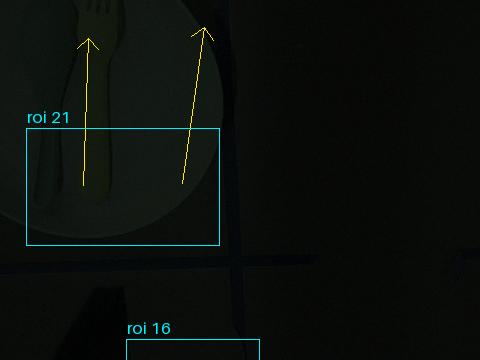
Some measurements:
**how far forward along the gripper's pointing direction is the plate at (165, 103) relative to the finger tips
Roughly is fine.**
Approx. 282 mm.

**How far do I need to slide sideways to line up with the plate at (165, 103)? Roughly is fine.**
89 mm to the left.

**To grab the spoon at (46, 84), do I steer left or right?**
Left.

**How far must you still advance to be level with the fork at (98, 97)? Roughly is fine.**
Approx. 271 mm.

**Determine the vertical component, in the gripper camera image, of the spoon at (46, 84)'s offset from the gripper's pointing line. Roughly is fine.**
26 mm up.

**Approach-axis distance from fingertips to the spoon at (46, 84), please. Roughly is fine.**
Approx. 268 mm.

